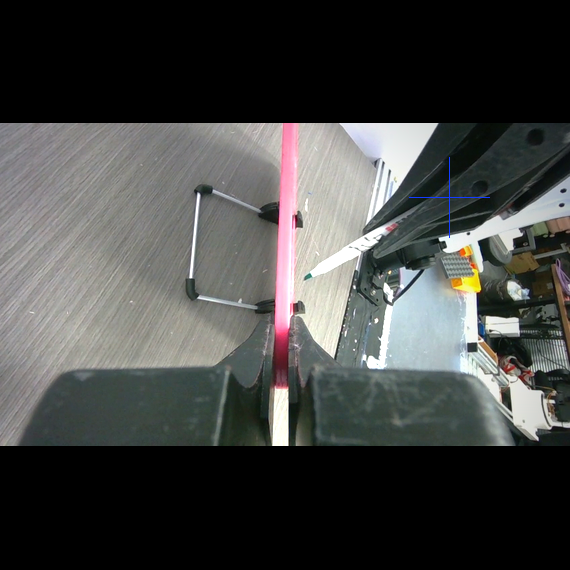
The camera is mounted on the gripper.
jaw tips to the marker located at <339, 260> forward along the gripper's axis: 6.6cm
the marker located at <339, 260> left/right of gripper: right
